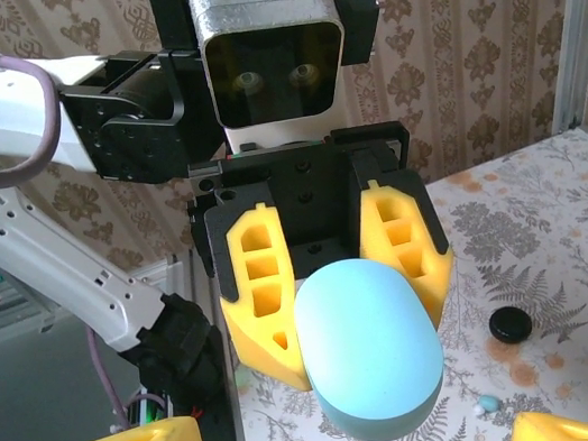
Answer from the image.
quick depth q: does the tiny teal earbud near (486, 401) need to go farther from the cam or closer to the cam to get to the case near (365, 348)? closer
Is the tiny teal earbud near (486, 401) to the right of the tool center point of the end effector? Yes.
The case near (365, 348) doesn't move. Which way, right or left, does the tiny teal earbud near (486, 401) need to travel in the image to reach it? left
